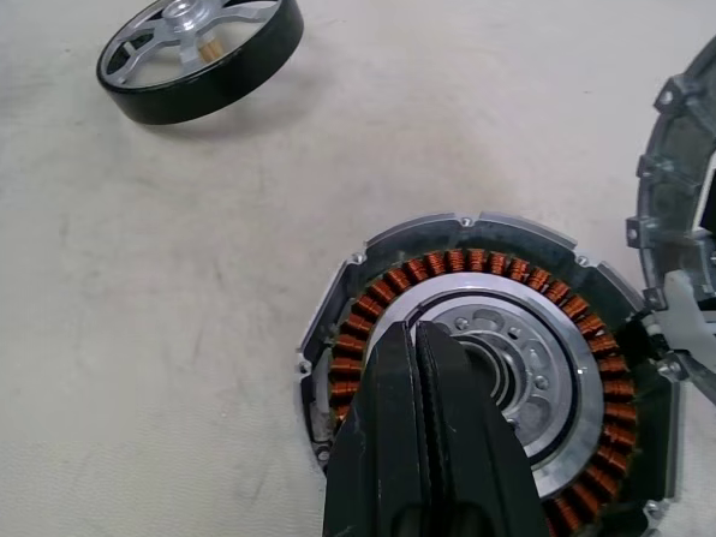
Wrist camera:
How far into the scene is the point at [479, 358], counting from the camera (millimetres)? About 113 mm.
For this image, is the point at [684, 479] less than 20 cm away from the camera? Yes.
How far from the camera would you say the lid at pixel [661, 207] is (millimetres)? About 104 mm.
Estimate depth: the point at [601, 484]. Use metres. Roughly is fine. About 0.10 m.
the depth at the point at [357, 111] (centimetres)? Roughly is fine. About 19 cm.
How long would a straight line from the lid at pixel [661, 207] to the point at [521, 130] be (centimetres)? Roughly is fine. About 9 cm.
